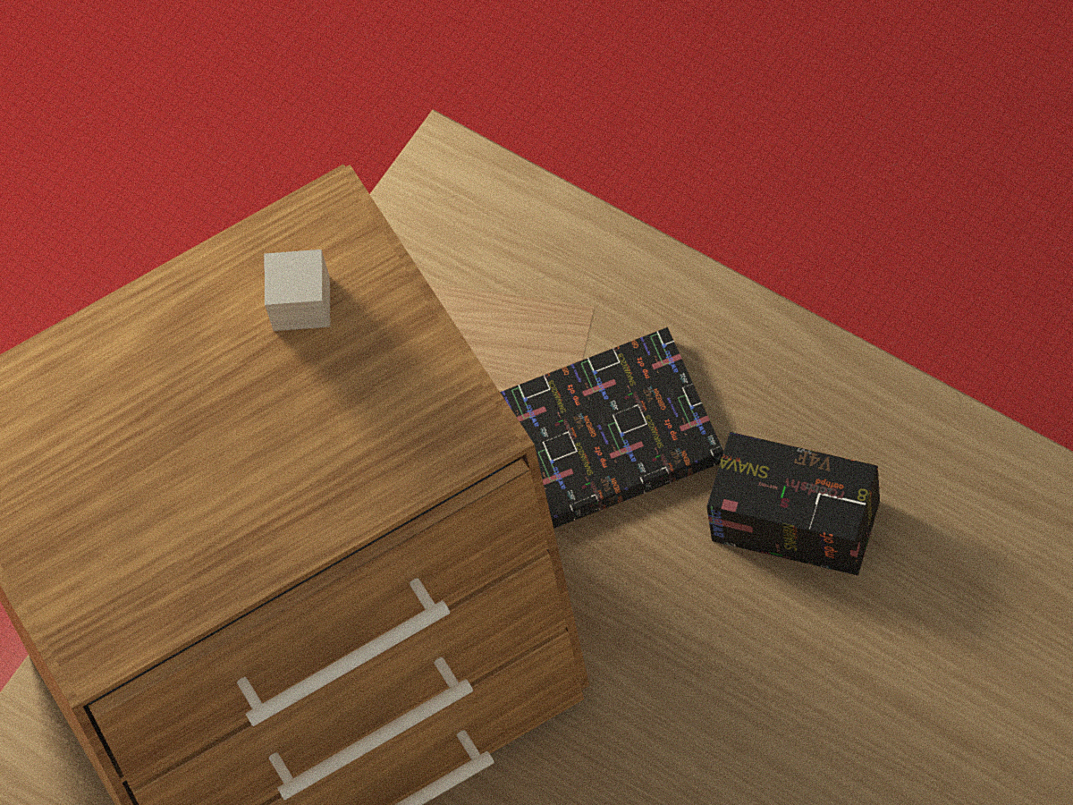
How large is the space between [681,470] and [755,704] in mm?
213

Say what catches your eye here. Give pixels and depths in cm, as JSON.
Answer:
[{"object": "book", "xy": [615, 426], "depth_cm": 358.9}]

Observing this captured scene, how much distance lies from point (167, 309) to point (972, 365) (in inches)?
52.06

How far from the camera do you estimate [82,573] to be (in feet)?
10.135

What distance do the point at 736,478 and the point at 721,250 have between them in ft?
2.961

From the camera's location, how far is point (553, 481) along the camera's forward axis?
3572 mm

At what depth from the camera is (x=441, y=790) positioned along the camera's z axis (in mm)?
3395

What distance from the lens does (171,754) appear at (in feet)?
10.380

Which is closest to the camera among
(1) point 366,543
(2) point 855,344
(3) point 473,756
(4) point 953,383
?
(1) point 366,543

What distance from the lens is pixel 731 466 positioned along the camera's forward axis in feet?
11.505

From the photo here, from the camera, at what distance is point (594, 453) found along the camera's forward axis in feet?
11.746

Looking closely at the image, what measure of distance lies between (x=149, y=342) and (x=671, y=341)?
603 mm

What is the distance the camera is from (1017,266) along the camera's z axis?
14.227 feet

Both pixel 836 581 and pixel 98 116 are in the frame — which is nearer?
pixel 836 581

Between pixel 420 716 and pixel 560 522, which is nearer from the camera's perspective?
pixel 420 716

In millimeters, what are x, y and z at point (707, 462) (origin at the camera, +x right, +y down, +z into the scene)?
(142, 50, 3576)

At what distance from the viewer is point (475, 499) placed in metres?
3.095

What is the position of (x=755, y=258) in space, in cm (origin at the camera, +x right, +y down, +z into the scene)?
(22.2, -14.6, 437.0)
